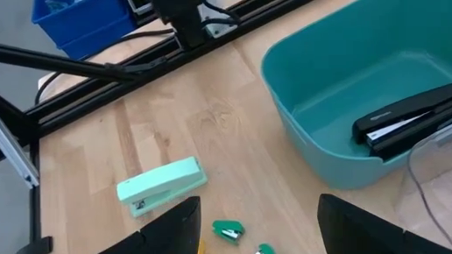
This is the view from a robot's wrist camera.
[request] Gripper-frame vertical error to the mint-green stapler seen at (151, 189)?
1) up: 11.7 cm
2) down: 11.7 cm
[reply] 2) down: 11.7 cm
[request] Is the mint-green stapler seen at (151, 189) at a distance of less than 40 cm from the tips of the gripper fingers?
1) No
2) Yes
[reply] 2) Yes
